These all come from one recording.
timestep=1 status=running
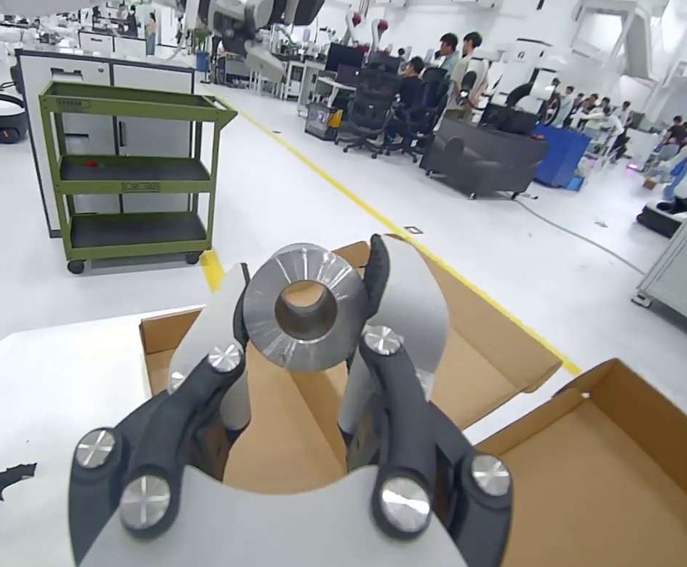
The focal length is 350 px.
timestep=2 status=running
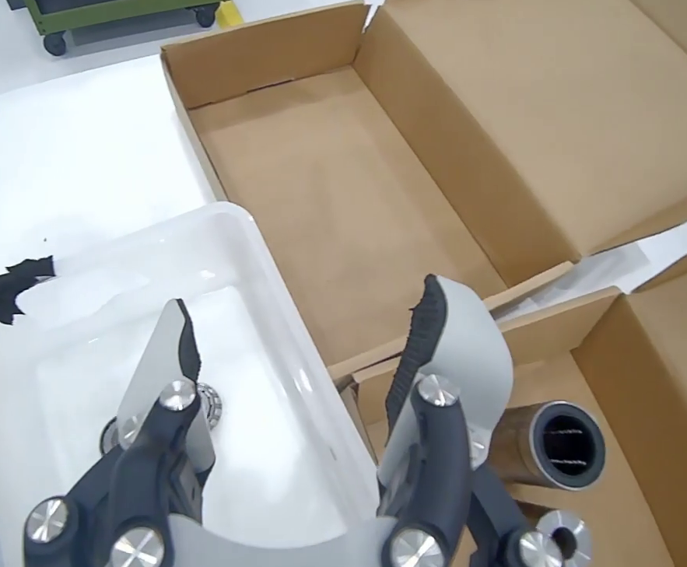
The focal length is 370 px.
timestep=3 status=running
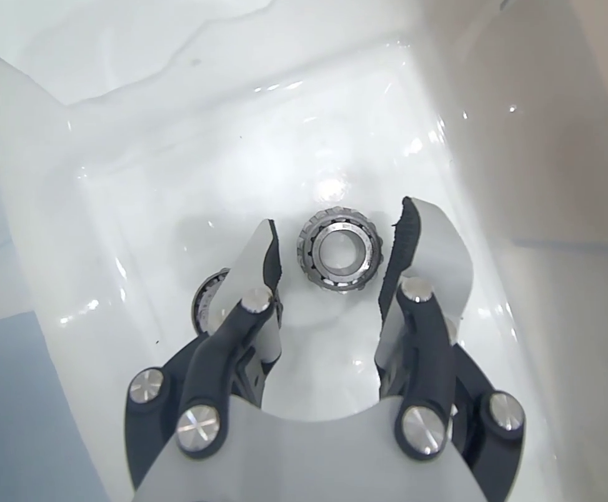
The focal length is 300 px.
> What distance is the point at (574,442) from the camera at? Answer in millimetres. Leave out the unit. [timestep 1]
354
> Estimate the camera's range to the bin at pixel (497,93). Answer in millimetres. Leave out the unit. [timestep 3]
95
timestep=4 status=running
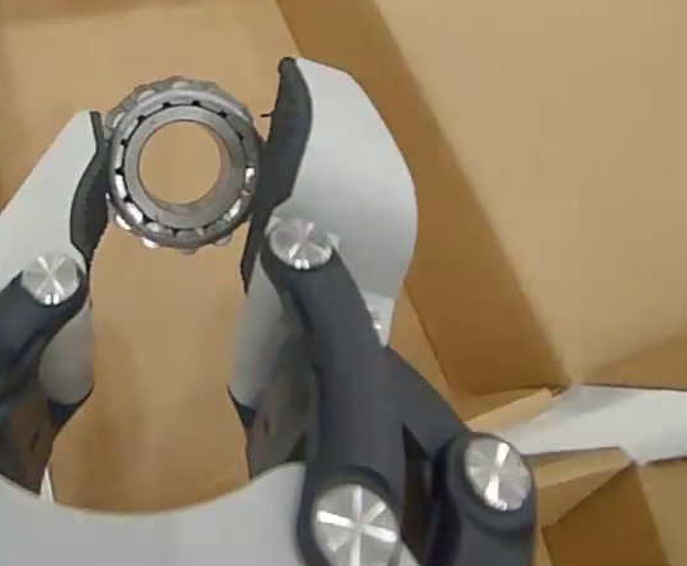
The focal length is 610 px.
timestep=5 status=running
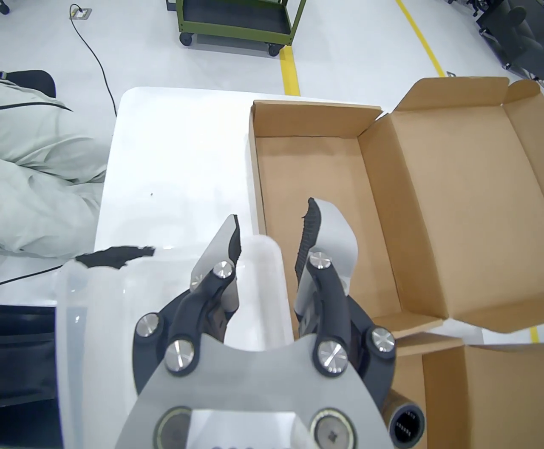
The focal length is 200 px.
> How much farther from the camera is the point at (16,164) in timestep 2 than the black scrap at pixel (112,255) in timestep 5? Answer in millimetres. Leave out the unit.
141
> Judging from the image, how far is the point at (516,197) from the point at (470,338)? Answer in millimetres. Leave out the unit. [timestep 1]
3525
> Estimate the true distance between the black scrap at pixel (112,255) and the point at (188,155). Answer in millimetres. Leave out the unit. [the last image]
189
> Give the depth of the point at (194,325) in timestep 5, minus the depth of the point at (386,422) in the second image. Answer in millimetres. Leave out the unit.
-209
